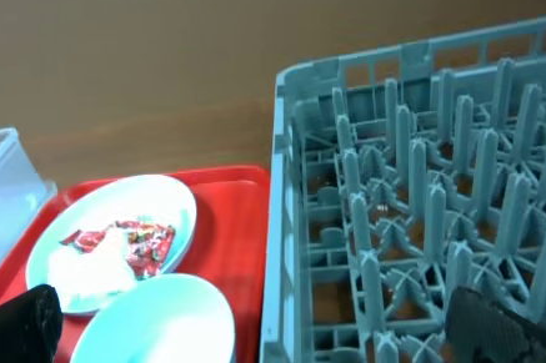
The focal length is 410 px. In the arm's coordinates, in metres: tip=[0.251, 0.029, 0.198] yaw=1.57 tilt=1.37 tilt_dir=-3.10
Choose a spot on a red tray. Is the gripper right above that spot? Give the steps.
Red tray: at (225, 258)
Spot straight below the gripper: below the picture
Offset right in the picture ~ -0.078 m
Offset up in the picture ~ 0.199 m
Picture right, in the arm's axes = (cos(yaw), sin(yaw)) = (cos(1.57), sin(1.57)) = (0.001, 1.000)
Picture up, in the arm's axes = (-sin(yaw), cos(yaw)) = (-1.000, 0.001)
Move = offset right * picture right + offset up * picture up = -0.078 * (0.001, 1.000) + 0.199 * (-1.000, 0.001) = (-0.199, -0.078) m
New position = tip + move = (0.251, 0.029) + (-0.199, -0.078) = (0.052, -0.049) m
Distance to move = sqrt((-0.199)**2 + (-0.078)**2) = 0.214 m
Lined up (within 0.02 m)? 0.214 >= 0.02, so no
